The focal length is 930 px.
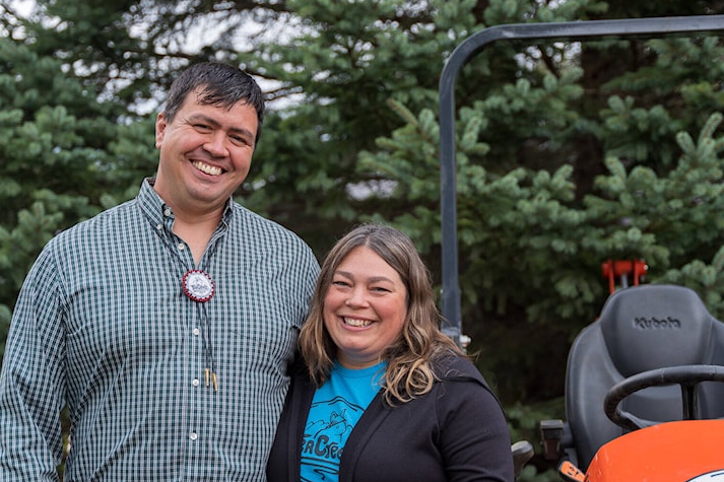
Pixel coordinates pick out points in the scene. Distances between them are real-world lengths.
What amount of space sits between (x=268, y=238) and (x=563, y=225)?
1991mm

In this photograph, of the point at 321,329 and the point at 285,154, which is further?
the point at 285,154

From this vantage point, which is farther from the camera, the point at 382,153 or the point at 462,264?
the point at 462,264

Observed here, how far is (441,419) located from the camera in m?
2.01

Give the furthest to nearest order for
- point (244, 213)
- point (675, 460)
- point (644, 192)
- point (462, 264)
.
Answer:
point (462, 264)
point (644, 192)
point (244, 213)
point (675, 460)

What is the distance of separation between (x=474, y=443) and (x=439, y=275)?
338cm

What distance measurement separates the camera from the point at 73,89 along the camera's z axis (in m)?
4.78

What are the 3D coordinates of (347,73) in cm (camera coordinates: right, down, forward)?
(-6, -78, 437)

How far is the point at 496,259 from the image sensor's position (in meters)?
4.40

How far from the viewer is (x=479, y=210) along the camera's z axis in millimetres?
4124

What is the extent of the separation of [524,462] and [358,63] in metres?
2.23

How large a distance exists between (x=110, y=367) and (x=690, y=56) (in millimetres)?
3229

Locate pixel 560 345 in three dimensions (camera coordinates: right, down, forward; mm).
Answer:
(1105, 583, 5141)

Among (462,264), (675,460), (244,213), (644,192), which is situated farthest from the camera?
(462,264)

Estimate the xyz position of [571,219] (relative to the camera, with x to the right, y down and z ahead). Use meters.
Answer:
(0.90, -0.09, 3.96)

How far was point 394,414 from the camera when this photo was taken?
6.68 feet

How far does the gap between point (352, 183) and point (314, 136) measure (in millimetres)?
491

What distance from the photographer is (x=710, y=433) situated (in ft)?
6.75

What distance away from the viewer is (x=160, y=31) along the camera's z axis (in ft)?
17.8

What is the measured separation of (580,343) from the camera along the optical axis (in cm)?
328

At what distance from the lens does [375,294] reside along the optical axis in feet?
7.11

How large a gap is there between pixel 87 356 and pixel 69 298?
137 millimetres

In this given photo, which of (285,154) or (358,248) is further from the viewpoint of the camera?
(285,154)
